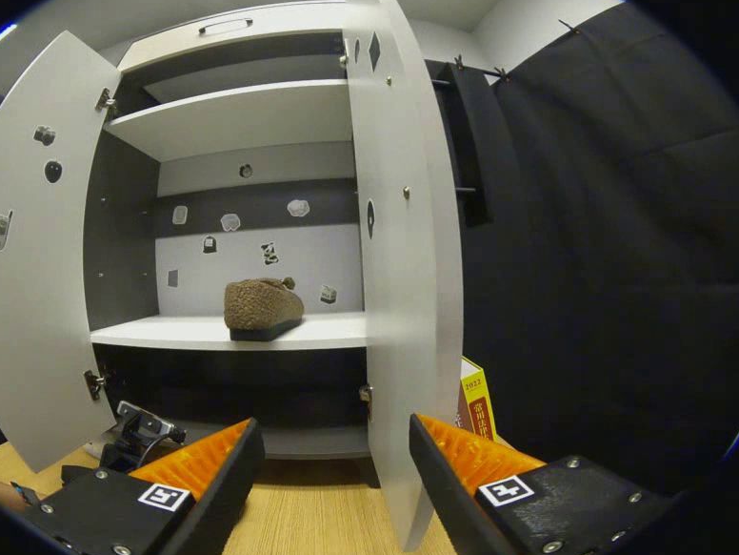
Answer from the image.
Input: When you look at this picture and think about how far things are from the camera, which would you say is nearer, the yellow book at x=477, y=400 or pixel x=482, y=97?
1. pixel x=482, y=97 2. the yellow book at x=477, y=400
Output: 2
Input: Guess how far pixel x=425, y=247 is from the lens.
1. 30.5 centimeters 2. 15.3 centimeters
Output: 2
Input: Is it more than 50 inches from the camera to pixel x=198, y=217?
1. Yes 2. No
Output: 2
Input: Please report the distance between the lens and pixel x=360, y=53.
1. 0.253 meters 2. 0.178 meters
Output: 1
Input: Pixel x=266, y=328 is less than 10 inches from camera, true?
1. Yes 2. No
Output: 2
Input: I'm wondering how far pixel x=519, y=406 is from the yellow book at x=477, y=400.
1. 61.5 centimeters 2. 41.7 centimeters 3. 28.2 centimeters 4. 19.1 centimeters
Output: 1
